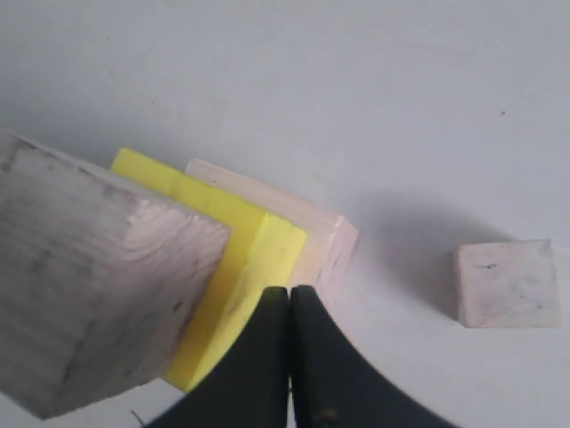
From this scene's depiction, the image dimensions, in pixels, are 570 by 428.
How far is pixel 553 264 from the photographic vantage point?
0.198 m

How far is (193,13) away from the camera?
327mm

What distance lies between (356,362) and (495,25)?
9.86 inches

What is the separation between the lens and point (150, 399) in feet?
0.925

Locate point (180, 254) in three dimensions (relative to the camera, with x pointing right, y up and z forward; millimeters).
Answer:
(-25, -14, 105)

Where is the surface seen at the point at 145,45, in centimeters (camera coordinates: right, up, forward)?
(-10.4, 11.5, 33.5)

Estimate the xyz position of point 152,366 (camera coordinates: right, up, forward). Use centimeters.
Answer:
(-3.4, -4.4, 11.6)

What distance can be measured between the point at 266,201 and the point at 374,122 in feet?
0.359

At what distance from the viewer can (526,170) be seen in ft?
0.797

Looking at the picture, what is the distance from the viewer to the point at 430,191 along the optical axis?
255mm

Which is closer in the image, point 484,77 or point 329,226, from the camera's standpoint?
point 329,226

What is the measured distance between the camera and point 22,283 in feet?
0.297

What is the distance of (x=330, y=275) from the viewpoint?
214 mm

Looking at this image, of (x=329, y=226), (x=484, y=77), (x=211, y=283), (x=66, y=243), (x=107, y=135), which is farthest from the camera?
(x=107, y=135)

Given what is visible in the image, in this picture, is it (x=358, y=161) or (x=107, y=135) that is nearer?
(x=358, y=161)

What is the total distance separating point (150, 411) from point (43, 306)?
22.6 centimetres

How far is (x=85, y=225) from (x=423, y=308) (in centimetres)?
20.4

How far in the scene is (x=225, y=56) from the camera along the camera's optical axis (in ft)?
1.024

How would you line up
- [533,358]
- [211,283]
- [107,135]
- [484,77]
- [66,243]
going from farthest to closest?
[107,135] → [484,77] → [533,358] → [211,283] → [66,243]

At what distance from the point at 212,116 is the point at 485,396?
0.771 feet

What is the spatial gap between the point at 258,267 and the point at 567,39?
0.747 ft

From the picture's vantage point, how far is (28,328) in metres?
0.089

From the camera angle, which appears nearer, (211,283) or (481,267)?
(211,283)
